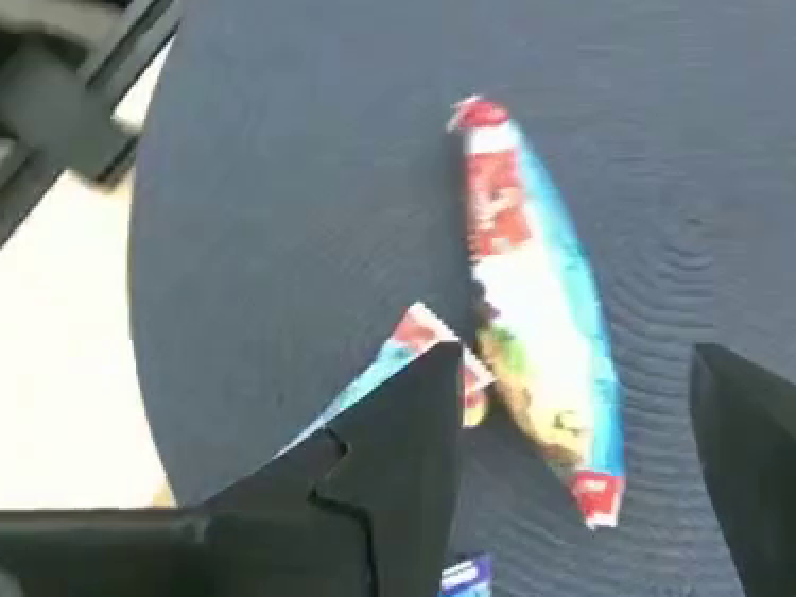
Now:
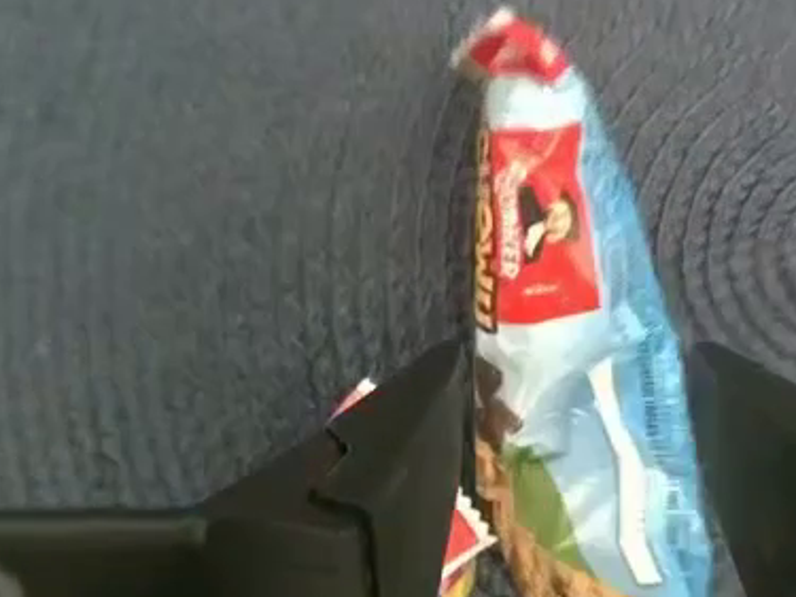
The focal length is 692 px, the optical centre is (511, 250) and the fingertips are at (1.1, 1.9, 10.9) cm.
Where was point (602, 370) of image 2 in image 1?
[546, 284]
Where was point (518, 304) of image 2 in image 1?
[489, 247]
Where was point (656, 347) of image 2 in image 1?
[576, 268]
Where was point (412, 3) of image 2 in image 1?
[424, 98]
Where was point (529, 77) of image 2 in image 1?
[488, 127]
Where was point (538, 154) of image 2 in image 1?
[493, 165]
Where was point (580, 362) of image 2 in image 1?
[532, 281]
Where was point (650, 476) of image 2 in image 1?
[579, 339]
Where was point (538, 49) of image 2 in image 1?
[491, 113]
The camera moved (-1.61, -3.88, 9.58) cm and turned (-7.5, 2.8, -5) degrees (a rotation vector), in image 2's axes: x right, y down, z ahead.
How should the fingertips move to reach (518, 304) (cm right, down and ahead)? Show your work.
Match in image 1: (489, 247)
Lens distortion: small
Without the rotation = (489, 247) rotated by (7.5, -2.8, 5) degrees = (459, 152)
Disparity in y = 152 - 304 = -152 px
Pixels from centre = 152 - 250 = -98 px
Depth = (focal length * move down - pixels from centre * move ahead) / disparity = (692 * (-3.88) - (-98) * 9.58) / (-152) = (-2684.96 - (-938.84)) / (-152) = -1746.12 / (-152) = 11.5 cm
Right of the camera = (x - centre x) * depth / focal length = (518 - 511) * 11.5 / 692 = 0.1 cm
Down from the camera = (y - centre y) * depth / focal length = (304 - 250) * 11.5 / 692 = 0.9 cm
From the fingertips = (right, down, depth) - fingertips = (0.1, 0.9, 11.5) - (1.1, 1.9, 10.9) = (-1.0, -1.0, 0.6) cm
Between the fingers? maybe
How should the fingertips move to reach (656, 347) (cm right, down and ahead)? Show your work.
Match in image 1: (576, 268)
Lens distortion: small
Without the rotation = (576, 268) rotated by (7.5, -2.8, 5) degrees = (544, 181)
Disparity in y = 181 - 347 = -166 px
Pixels from centre = 181 - 250 = -69 px
Depth = (focal length * move down - pixels from centre * move ahead) / disparity = (692 * (-3.88) - (-69) * 9.58) / (-166) = (-2684.96 - (-661.02)) / (-166) = -2023.94 / (-166) = 12.2 cm
Right of the camera = (x - centre x) * depth / focal length = (656 - 511) * 12.2 / 692 = 2.6 cm
Down from the camera = (y - centre y) * depth / focal length = (347 - 250) * 12.2 / 692 = 1.7 cm
From the fingertips = (right, down, depth) - fingertips = (2.6, 1.7, 12.2) - (1.1, 1.9, 10.9) = (1.5, -0.2, 1.3) cm
Between the fingers? maybe
